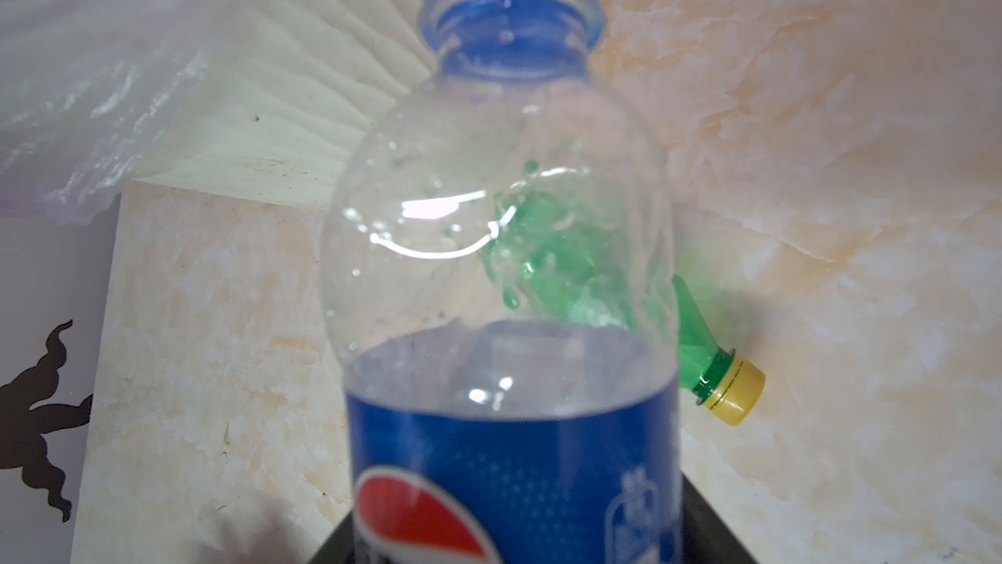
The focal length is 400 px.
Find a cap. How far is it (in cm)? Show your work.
Position in the image: (731, 401)
Opposite edges: (718, 418), (754, 365)
Span in the image = sqrt((754 - 718)^2 + (418 - 365)^2) = 64 px
Actual span ≈ 2.9 cm
Distance from the camera = focal length * actual span / span in the image = 400 * 2.9 / 64 = 18.1 cm
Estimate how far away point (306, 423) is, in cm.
35.6
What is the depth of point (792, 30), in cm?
22.8
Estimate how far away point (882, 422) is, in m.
0.197
